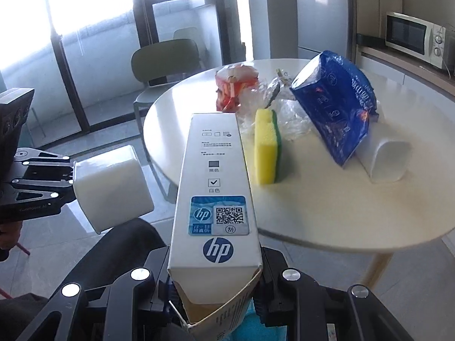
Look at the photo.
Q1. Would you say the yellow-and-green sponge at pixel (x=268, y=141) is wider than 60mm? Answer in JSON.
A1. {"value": false}

